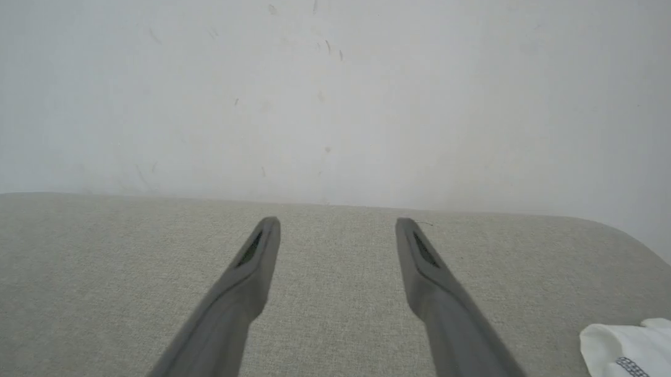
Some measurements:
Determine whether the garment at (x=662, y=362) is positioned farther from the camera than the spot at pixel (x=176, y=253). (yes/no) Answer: No.
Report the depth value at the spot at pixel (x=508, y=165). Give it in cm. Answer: About 49.9 cm.
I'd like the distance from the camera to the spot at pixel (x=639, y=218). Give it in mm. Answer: About 508 mm.
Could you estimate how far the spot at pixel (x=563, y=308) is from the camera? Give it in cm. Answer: About 26.2 cm.
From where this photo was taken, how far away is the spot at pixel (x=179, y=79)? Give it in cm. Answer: About 51.1 cm.
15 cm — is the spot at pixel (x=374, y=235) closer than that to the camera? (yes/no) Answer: No.
